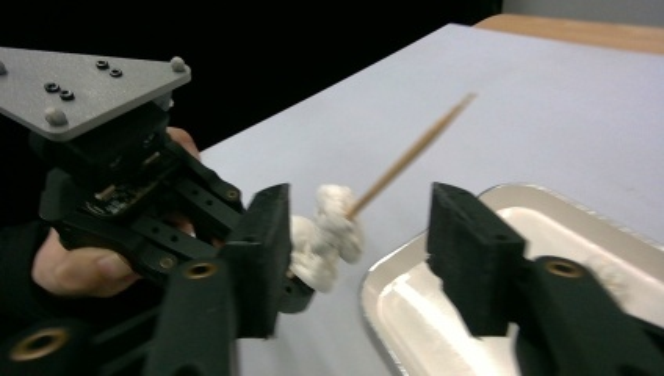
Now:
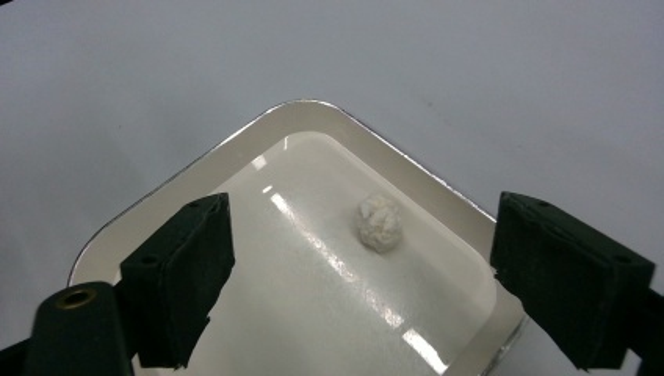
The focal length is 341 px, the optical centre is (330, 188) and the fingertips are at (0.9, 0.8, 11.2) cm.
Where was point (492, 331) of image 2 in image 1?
out of view
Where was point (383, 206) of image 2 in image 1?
[608, 265]
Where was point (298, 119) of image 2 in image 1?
[510, 198]
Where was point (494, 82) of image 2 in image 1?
out of view
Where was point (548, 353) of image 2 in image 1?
out of view
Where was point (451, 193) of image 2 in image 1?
out of view
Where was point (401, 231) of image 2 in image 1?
[628, 287]
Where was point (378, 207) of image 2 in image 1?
[604, 265]
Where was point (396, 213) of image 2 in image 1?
[622, 272]
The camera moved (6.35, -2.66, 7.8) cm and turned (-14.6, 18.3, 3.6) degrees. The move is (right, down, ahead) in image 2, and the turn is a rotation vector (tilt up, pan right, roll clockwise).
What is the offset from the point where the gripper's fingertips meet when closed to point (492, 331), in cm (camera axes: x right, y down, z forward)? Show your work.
Match in image 1: out of view, so can't triangulate
Estimated depth ≈ 12.0 cm
Right of the camera = (x − centre x) × depth / focal length = (492 − 330) × 12.0 / 341 = 5.7 cm
Down from the camera = (y − centre y) × depth / focal length = (331 − 188) × 12.0 / 341 = 5.0 cm
From the fingertips = (right, down, depth) − fingertips = (5.7, 5.0, 12.0) − (0.9, 0.8, 11.2) = (4.8, 4.2, 0.8) cm
Between the fingers? no
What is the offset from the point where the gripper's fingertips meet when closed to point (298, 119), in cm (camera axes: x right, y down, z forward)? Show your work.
Match in image 1: (510, 198)
Lens distortion: small
Corrected for the turn = (510, 198) rotated by (14.6, -18.3, -3.6) degrees = (387, 105)
Disparity in x = 387 − 298 = 89 px
Pixels from centre = 387 − 330 = 57 px
Depth = (focal length × move right − pixels from centre × move ahead) / disparity = (341 × 6.35 − 57 × 7.8) / 89 = (2165.35 − 444.6) / 89 = 1720.75 / 89 = 19.3 cm
Right of the camera = (x − centre x) × depth / focal length = (298 − 330) × 19.3 / 341 = -1.8 cm
Down from the camera = (y − centre y) × depth / focal length = (119 − 188) × 19.3 / 341 = -3.9 cm
From the fingertips = (right, down, depth) − fingertips = (-1.8, -3.9, 19.3) − (0.9, 0.8, 11.2) = (-2.7, -4.7, 8.1) cm
Between the fingers? no
